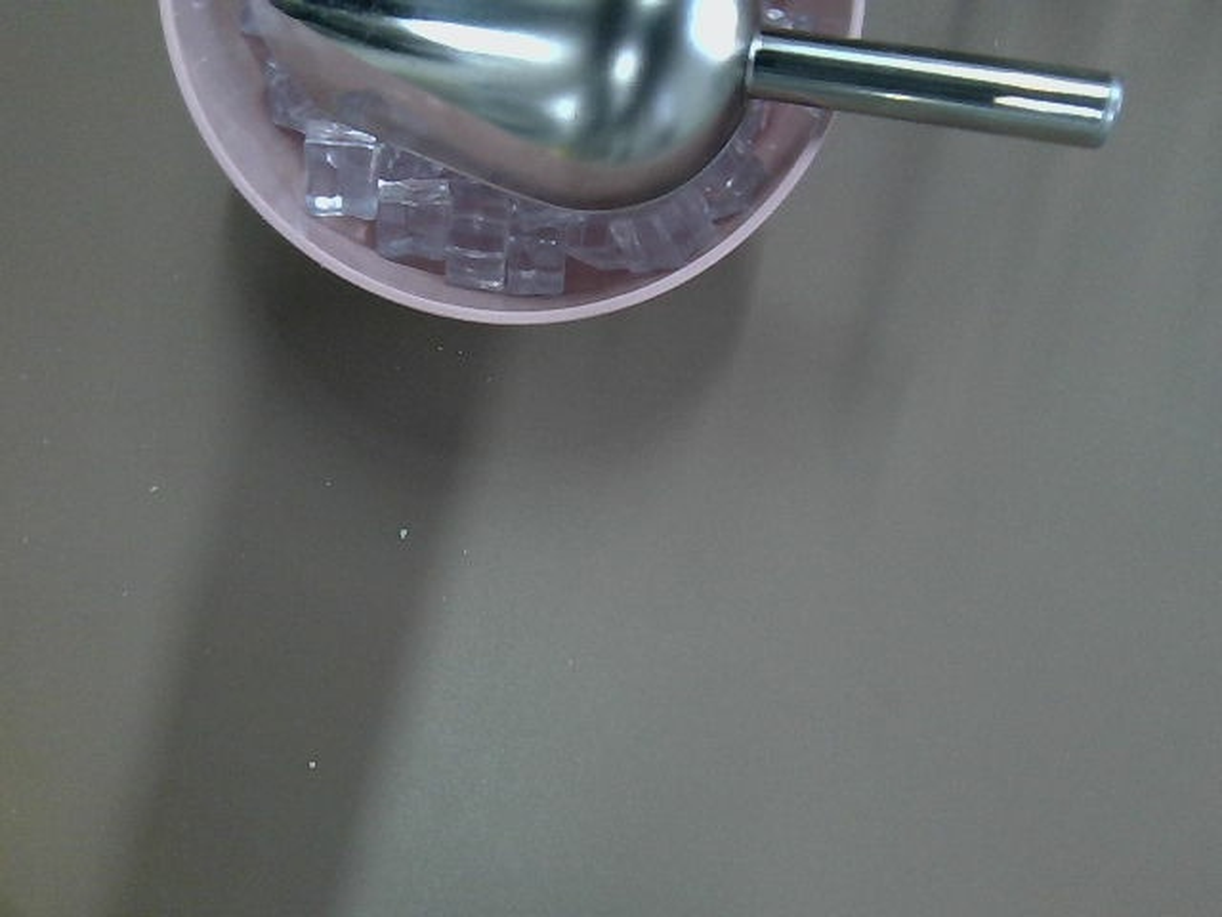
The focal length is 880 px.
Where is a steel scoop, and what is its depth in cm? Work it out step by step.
Location: (556, 77)
Opposite edges: (321, 104), (1119, 104)
Size in pixels = 1119 - 321 = 798 px
True size: about 22.3 cm
Distance from the camera = focal length * true size / size in pixels = 880 * 22.3 / 798 = 24.6 cm
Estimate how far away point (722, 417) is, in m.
0.347
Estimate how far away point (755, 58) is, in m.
0.236
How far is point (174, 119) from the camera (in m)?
0.338
